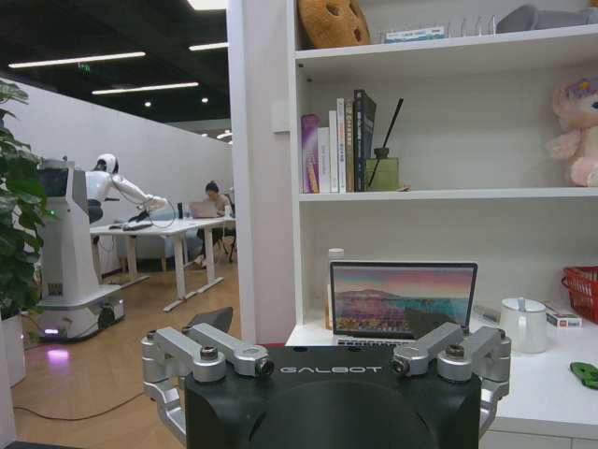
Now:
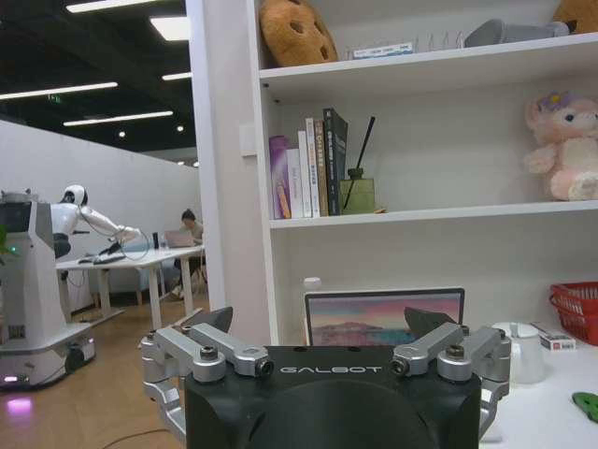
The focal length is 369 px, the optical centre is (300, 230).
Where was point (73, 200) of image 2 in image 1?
[105, 168]
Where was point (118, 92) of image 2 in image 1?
[146, 61]
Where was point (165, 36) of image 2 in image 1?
[194, 5]
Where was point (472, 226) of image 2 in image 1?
[491, 208]
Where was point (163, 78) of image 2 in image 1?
[190, 48]
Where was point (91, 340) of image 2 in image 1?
[120, 301]
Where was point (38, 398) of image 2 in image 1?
[75, 350]
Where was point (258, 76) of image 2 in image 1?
[294, 56]
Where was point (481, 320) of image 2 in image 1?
[493, 297]
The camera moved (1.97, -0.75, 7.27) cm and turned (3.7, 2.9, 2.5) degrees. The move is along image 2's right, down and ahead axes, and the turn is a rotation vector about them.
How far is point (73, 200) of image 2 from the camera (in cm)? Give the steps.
In image 1: (105, 168)
Lens distortion: small
With the camera's turn undone = (105, 168) rotated by (-3.7, -2.9, -2.5) degrees = (80, 200)
Parallax in x = 80 - 73 = 7 px, too small to triangulate
Depth ≈ 301.5 cm
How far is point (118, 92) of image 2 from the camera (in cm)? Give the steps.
In image 1: (146, 61)
Lens distortion: small
With the camera's turn undone = (146, 61) rotated by (-3.7, -2.9, -2.5) degrees = (121, 93)
Parallax in x = 121 - 118 = 3 px, too small to triangulate
Depth ≈ 648.7 cm
